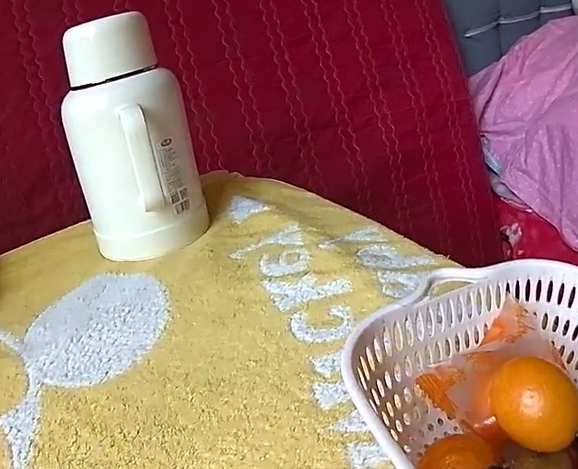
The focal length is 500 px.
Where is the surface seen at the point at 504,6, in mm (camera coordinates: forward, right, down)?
(1481, 731, -821)

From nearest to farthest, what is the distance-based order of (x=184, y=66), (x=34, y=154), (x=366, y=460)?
(x=366, y=460), (x=34, y=154), (x=184, y=66)

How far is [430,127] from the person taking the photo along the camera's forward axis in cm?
118.2

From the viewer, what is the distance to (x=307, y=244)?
46.2 centimetres

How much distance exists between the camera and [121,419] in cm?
28.7

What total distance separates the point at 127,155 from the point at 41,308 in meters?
0.166

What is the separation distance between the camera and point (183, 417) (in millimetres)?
284

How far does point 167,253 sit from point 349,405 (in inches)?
10.98

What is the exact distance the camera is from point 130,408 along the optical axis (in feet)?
0.972

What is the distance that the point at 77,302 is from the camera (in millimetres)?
421

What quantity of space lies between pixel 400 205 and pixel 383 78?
30.7cm

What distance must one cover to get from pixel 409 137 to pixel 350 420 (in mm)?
990

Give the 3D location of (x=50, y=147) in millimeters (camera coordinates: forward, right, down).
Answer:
(899, -465, -190)

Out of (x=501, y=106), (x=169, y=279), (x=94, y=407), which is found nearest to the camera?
(x=94, y=407)

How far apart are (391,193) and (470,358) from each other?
96.3cm

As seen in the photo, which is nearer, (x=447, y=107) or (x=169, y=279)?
(x=169, y=279)

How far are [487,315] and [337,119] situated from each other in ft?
2.926

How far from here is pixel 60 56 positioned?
0.888m

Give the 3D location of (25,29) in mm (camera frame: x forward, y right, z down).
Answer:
(853, -519, -444)

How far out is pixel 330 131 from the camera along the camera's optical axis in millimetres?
1095

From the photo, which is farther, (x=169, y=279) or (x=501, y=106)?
(x=501, y=106)

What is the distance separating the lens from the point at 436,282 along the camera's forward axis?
10.23 inches

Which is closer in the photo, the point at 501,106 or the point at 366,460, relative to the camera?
the point at 366,460
